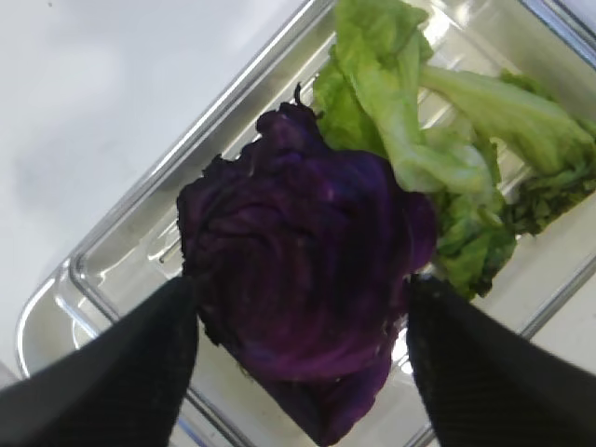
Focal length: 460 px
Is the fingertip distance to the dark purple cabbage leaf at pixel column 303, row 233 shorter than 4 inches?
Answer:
yes
